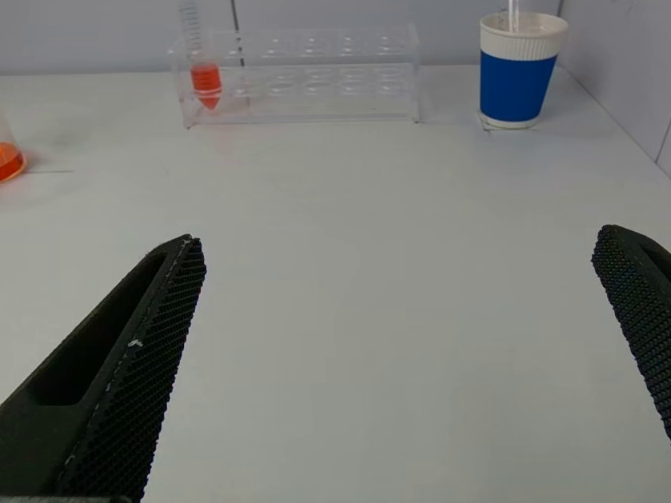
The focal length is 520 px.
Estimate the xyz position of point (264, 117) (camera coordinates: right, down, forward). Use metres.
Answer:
(-0.072, -0.136, 0.539)

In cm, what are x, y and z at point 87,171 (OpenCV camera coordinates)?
(-21.7, -7.0, 46.8)

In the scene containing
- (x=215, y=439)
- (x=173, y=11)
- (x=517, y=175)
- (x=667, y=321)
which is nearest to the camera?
(x=667, y=321)

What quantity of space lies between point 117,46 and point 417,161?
445 mm

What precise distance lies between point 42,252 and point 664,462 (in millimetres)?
395

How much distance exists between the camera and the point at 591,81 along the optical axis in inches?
22.08

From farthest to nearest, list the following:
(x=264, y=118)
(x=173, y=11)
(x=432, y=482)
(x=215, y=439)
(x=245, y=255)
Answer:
(x=173, y=11), (x=264, y=118), (x=245, y=255), (x=215, y=439), (x=432, y=482)

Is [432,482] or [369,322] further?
[369,322]

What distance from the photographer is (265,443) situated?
0.794 feet

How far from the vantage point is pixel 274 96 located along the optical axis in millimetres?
567

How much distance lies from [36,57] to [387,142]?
49.3 cm

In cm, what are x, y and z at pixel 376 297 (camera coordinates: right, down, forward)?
(2.5, 2.8, 32.0)

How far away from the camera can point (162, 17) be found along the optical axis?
652mm

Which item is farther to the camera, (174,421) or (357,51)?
(357,51)

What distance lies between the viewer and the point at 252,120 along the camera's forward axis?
540mm

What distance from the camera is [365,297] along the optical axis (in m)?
0.320

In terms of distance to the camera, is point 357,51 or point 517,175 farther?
point 357,51

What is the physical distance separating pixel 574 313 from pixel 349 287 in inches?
5.34

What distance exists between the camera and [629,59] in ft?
1.582

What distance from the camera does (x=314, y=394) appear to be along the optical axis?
10.35 inches

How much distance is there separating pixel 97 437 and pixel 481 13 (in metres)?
0.681

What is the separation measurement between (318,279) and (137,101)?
385 mm

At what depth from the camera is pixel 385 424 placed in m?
0.246
